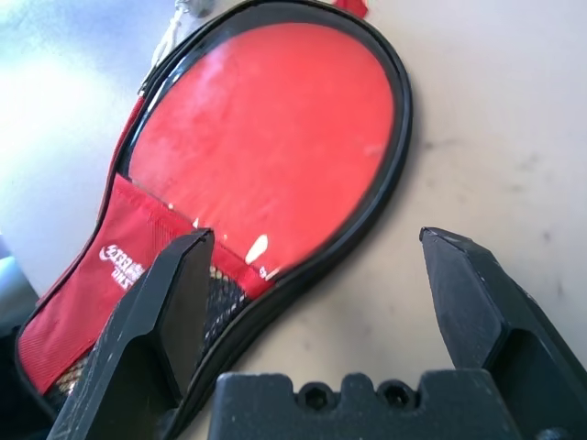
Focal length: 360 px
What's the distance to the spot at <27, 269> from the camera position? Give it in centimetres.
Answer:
23.3cm
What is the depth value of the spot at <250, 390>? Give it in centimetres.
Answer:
5.9cm
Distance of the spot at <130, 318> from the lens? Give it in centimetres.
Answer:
7.9cm
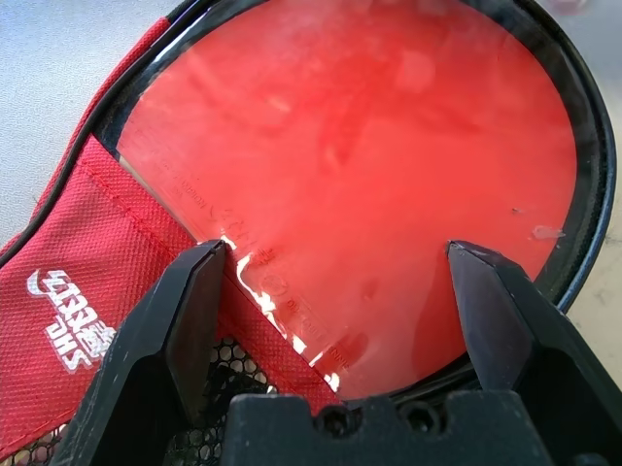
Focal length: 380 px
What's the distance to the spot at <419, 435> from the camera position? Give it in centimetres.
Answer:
5.5cm
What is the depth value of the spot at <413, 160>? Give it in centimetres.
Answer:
13.2cm
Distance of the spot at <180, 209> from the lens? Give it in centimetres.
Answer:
12.7cm
